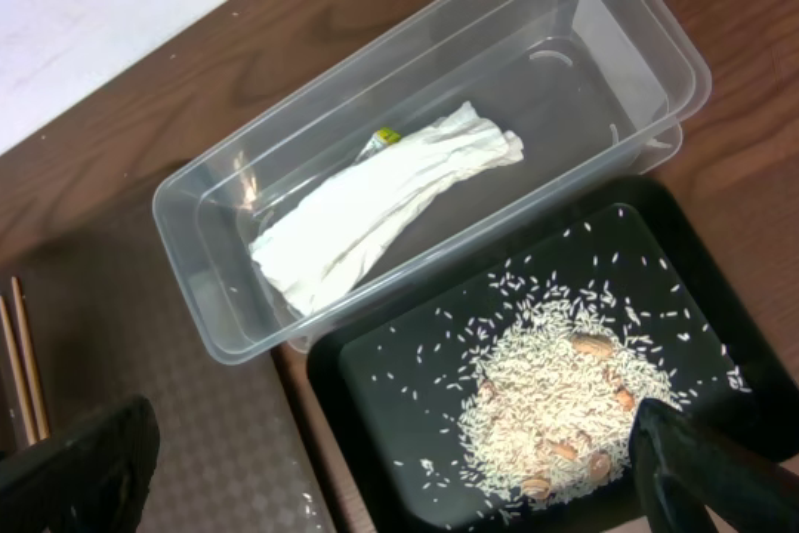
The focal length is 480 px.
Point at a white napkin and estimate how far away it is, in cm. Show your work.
Position in the image: (318, 250)
Opposite edges: (273, 285), (488, 120)
Apparent size = sqrt((488 - 273)**2 + (285 - 120)**2) = 271 px
Actual size ~ 19.5 cm
Distance from the camera = focal length * actual size / apparent size = 480 * 19.5 / 271 = 34.5 cm
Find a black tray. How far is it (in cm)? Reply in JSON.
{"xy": [386, 424], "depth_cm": 36.5}
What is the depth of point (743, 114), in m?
0.324
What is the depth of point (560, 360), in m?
0.336
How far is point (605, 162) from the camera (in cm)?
26.0
